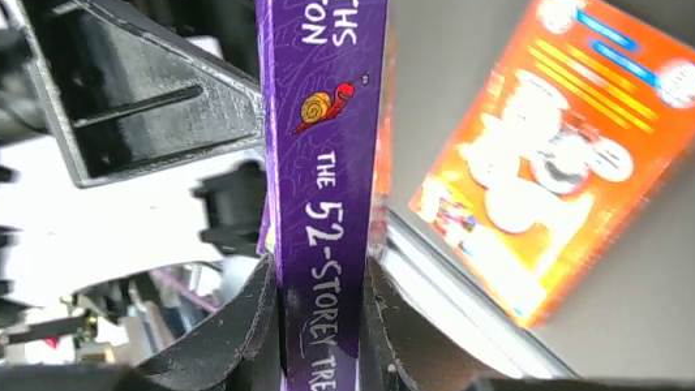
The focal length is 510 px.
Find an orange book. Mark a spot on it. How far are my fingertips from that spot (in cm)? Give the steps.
Where the fingertips would meet: pixel (324, 265), depth: about 14.9 cm
Orange book: pixel (593, 99), depth: about 30.6 cm
Ahead = object depth - fingertip depth = 30.6 - 14.9 = 15.7 cm
Right of the fingertips: about 15.8 cm
Down from the fingertips: about -7.8 cm
Total distance = sqrt(ahead^2 + right^2 + down^2) = sqrt(15.7^2 + 15.8^2 + (-7.8)^2) = 23.6 cm
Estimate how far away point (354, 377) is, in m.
0.131
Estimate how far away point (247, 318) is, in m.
0.095
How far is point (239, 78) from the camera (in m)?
0.171
